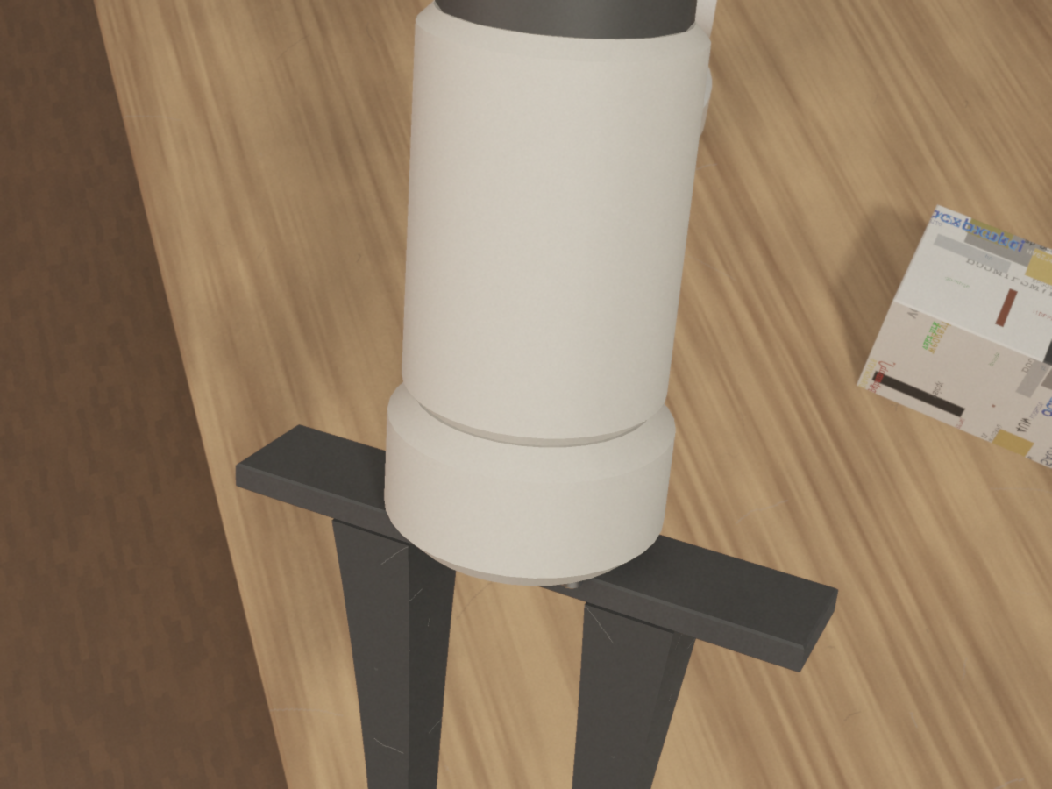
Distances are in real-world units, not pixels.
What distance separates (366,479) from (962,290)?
428 mm

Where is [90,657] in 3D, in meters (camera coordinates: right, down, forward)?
(-0.456, 0.276, 1.511)

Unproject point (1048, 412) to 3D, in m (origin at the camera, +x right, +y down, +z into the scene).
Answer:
(0.243, 0.008, 0.671)

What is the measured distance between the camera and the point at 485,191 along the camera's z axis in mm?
244

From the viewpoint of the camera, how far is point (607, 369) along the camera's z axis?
258 millimetres

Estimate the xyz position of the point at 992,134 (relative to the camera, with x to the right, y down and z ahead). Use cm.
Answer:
(26.2, -14.6, 81.0)

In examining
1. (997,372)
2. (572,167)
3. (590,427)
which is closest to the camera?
(572,167)

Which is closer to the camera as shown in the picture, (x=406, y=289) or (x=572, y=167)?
(x=572, y=167)

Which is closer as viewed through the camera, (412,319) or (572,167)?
(572,167)

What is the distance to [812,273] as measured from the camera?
761 millimetres

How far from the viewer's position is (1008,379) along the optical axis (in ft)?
2.183

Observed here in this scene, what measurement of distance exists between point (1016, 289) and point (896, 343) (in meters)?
0.059

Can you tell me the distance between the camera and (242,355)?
0.729 m

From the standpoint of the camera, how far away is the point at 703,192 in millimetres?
786

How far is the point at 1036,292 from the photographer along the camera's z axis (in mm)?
663

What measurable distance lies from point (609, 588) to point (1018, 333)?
0.430 m

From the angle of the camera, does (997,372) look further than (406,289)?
Yes

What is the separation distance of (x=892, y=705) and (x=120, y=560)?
1.103 meters

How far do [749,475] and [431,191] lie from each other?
47.1 cm

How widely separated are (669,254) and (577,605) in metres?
0.425

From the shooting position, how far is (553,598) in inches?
26.24

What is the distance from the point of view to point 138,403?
166.4 cm

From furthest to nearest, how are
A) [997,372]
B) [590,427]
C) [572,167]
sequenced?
[997,372]
[590,427]
[572,167]
